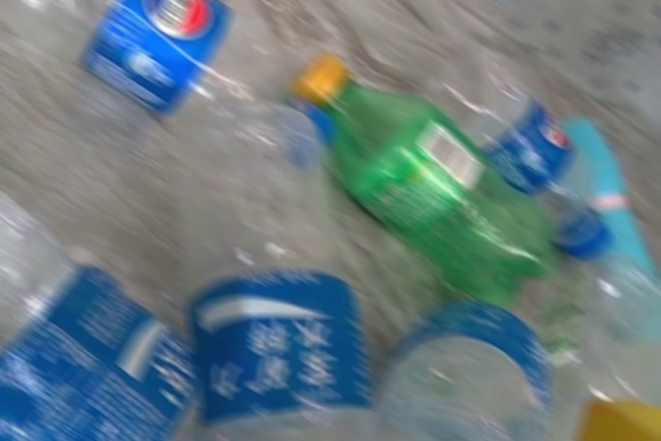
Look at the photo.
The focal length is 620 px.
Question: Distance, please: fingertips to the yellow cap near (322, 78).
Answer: 23.0 centimeters.

